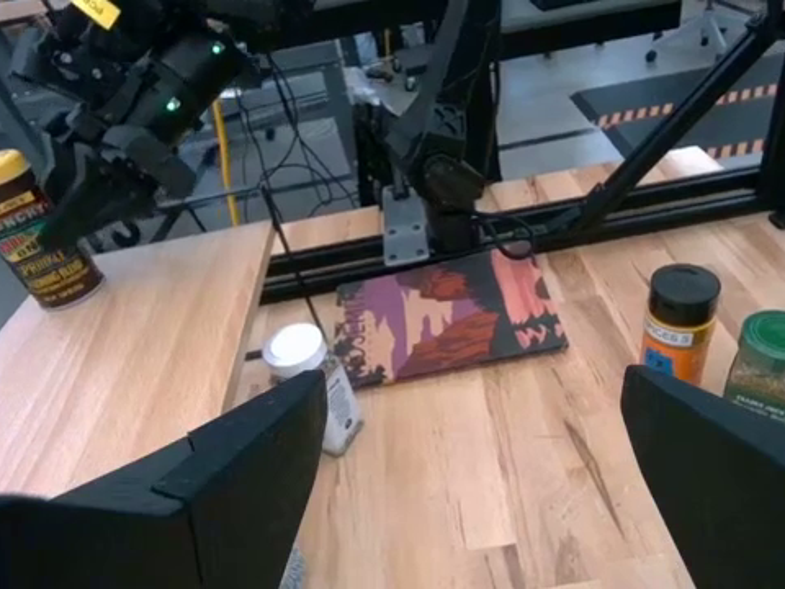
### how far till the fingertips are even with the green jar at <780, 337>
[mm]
193mm

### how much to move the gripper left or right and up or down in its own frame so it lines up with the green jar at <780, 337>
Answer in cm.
right by 19.7cm, then down by 7.3cm

